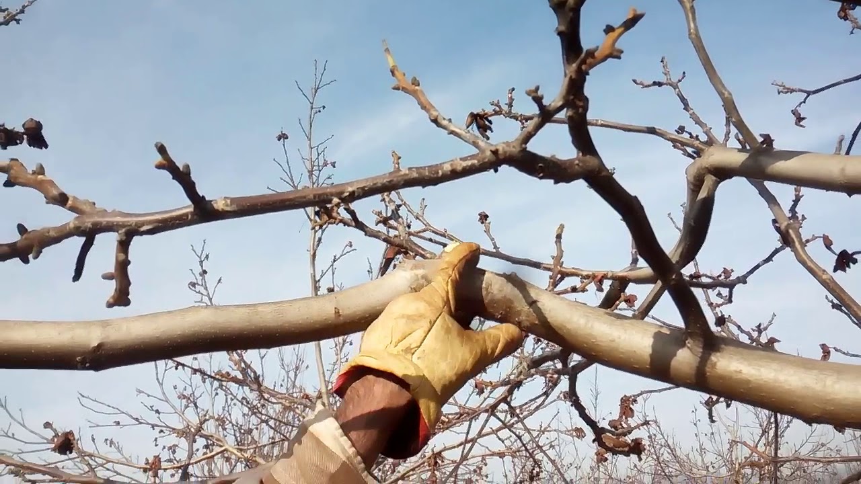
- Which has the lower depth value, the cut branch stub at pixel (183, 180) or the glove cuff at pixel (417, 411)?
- The cut branch stub.
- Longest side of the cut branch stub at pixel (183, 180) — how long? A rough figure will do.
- ~7 centimetres.
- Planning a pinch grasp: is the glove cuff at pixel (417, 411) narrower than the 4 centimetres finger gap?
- No.
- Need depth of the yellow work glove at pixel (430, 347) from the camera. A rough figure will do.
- ~75 centimetres.
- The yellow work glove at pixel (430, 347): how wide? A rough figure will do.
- ~11 centimetres.
